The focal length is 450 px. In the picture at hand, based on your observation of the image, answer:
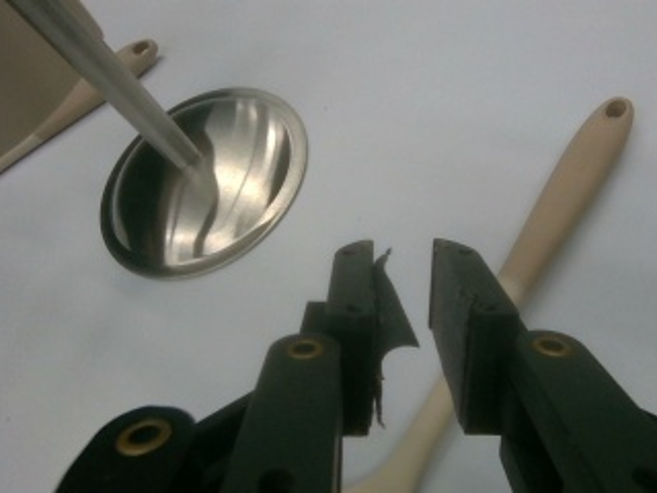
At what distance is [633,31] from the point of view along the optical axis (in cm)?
23.9

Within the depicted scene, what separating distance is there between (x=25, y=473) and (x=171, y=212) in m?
0.161

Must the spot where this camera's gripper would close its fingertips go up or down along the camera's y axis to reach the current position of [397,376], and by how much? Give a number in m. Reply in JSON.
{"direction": "down", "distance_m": 0.054}

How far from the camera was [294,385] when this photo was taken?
63 millimetres

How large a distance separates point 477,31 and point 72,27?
0.735 ft

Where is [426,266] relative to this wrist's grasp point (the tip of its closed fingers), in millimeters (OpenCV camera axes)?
(32, 3, 111)

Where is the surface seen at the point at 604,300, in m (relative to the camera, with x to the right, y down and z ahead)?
(0.121, 0.024, 0.186)

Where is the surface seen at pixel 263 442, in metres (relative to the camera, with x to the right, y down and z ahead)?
(-0.007, 0.023, 0.053)

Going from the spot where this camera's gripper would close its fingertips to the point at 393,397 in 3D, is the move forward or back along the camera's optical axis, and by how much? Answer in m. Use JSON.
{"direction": "forward", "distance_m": 0.089}

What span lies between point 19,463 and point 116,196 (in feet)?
0.533

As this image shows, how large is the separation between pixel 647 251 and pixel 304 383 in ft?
0.634

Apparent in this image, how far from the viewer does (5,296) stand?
1.040ft

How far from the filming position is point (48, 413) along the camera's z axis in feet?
0.861

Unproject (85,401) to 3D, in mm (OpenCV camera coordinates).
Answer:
(-134, 86, 257)

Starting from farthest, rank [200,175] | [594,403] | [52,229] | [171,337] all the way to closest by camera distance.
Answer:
[52,229]
[200,175]
[171,337]
[594,403]

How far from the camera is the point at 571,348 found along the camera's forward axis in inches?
2.65

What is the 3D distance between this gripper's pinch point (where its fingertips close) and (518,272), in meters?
0.106

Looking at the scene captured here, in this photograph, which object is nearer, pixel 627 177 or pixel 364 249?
pixel 364 249

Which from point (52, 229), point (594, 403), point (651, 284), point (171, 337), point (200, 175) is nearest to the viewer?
point (594, 403)

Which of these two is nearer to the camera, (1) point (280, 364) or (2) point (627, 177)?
(1) point (280, 364)

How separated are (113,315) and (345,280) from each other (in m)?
0.233

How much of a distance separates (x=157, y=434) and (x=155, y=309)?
0.223m

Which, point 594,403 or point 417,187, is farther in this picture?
point 417,187

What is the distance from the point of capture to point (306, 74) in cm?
31.2

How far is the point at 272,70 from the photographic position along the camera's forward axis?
327 mm

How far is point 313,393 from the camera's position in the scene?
61 mm

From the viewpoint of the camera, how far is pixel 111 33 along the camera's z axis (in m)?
0.424
